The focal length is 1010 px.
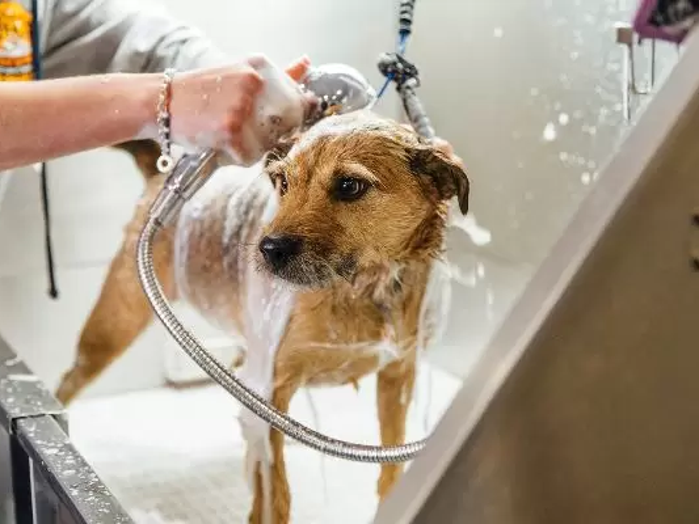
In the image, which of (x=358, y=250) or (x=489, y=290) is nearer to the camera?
(x=358, y=250)

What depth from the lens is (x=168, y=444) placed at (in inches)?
44.4

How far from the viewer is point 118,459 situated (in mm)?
1059

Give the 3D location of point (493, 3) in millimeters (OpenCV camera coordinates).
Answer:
(167, -301, 1181)

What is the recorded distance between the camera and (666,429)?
421 millimetres

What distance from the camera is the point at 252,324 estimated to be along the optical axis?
924 mm

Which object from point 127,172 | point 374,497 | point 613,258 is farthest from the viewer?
point 127,172

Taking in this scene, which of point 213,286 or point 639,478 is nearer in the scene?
point 639,478

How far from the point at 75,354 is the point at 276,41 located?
49 cm

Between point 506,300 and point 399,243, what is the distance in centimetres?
12

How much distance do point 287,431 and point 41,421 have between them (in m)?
0.27

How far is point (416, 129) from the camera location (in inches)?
35.7

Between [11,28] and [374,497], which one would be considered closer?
[374,497]

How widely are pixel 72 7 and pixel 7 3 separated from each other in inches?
3.3

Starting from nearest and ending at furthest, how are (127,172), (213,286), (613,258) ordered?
1. (613,258)
2. (213,286)
3. (127,172)

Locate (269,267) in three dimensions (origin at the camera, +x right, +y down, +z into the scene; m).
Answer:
(-0.06, 0.00, 0.79)

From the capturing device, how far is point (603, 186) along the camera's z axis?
391 mm

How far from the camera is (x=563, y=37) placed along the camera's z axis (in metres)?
1.12

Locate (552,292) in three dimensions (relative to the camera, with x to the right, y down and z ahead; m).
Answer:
(0.08, 0.01, 0.39)

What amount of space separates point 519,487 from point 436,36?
80 cm

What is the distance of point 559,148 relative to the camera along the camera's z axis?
3.75 ft

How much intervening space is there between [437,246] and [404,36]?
0.93 feet

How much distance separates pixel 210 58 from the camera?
1.04 metres
